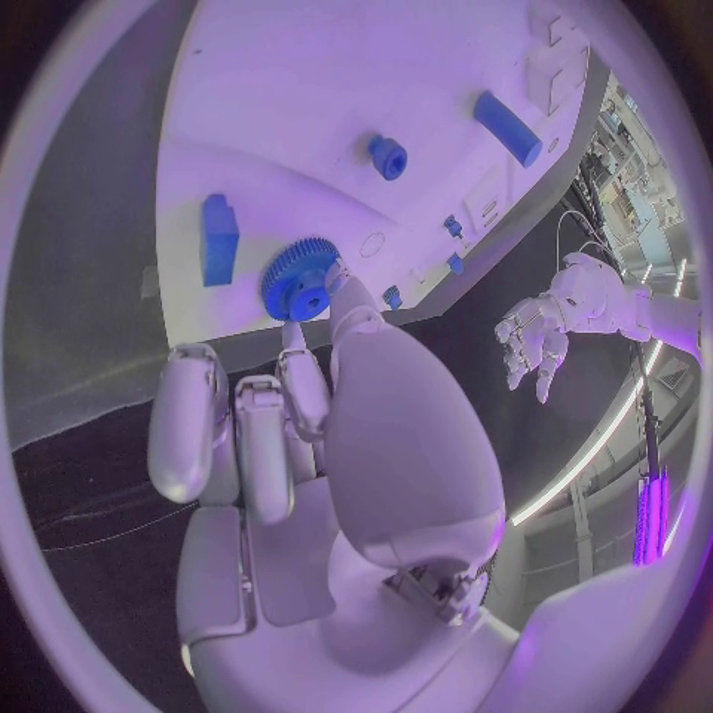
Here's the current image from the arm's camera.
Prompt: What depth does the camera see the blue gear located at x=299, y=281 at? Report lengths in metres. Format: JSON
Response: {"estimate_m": 0.117}

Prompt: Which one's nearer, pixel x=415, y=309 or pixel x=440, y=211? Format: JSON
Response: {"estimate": "pixel x=440, y=211"}

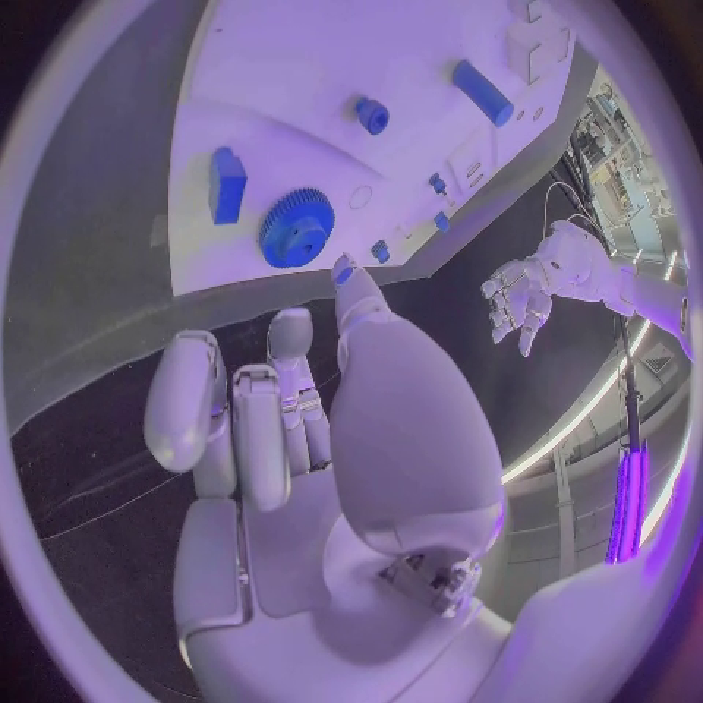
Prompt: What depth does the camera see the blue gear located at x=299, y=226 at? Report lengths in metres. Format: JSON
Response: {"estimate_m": 0.122}

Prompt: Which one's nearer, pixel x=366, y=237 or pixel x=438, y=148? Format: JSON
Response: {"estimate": "pixel x=438, y=148"}

